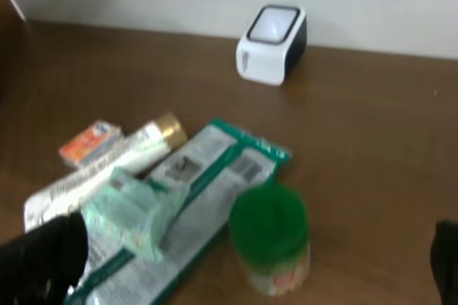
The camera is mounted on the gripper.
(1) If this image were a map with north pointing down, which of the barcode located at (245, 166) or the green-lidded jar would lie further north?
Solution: the green-lidded jar
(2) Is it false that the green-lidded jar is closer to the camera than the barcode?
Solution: no
